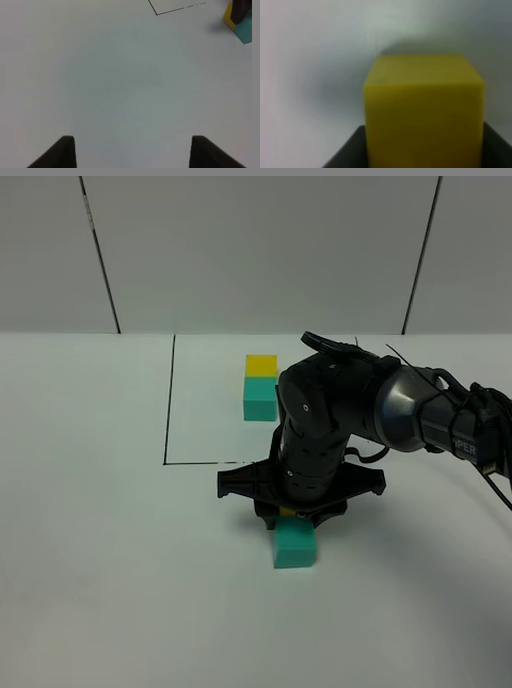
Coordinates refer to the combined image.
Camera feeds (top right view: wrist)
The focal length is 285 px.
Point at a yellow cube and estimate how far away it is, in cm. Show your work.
Pixel: (424, 112)
Opposite edges: (365, 115), (483, 115)
Size in the image = 483 - 365 = 118 px
Real size ≈ 4.2 cm
Distance from the camera = focal length × real size / size in the image = 285 × 4.2 / 118 = 10.1 cm
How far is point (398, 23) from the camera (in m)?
0.143
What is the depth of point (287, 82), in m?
0.155
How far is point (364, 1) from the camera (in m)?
0.141
